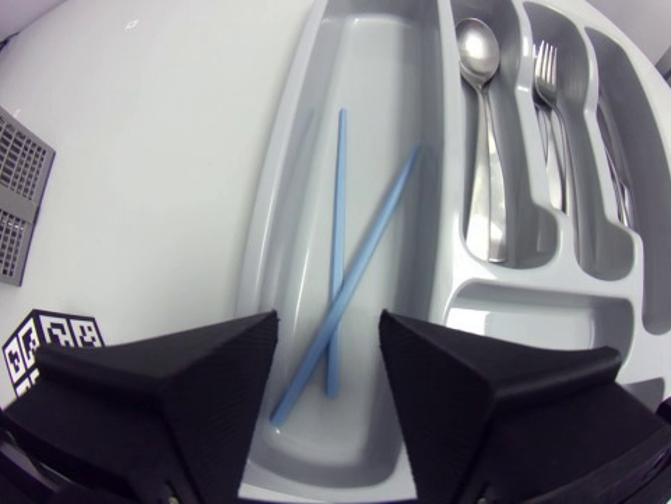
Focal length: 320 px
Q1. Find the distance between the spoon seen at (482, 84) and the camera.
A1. 19.6 cm

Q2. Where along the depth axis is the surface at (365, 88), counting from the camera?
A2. 20.6 cm

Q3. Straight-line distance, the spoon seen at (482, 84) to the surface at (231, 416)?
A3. 25.0 cm

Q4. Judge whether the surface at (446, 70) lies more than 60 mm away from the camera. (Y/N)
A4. Y

